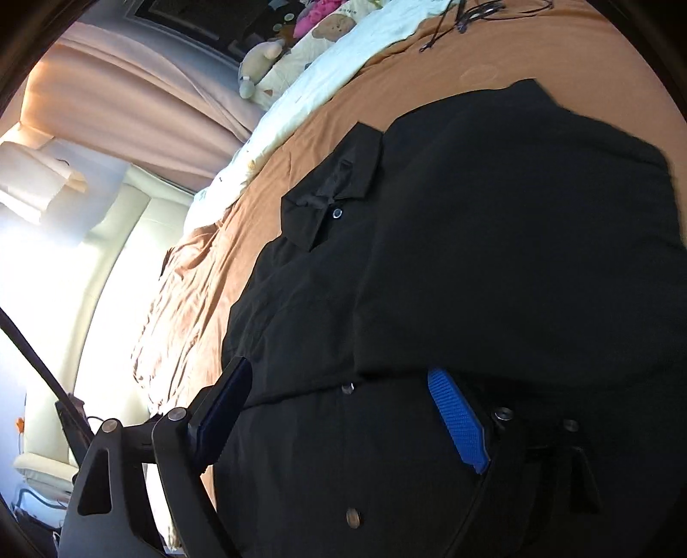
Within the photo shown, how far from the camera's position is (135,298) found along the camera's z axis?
0.995 metres

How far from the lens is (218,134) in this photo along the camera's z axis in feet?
3.386

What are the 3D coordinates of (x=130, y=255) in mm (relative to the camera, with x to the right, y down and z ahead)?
(-1110, -181, 1070)

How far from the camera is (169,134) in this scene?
38.80 inches

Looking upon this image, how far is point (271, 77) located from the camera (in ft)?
3.039

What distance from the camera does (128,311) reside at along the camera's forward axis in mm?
944

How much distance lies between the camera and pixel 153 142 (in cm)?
99.3

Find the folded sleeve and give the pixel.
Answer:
(536, 214)

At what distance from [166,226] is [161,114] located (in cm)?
65.6

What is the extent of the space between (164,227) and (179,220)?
107 mm

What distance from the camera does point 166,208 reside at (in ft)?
4.294

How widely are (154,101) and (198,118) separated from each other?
275 mm

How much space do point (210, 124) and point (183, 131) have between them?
171 mm

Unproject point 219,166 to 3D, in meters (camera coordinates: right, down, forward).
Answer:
(-0.649, -0.649, 1.199)

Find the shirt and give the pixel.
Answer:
(429, 257)

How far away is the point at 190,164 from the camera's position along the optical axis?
3.785ft
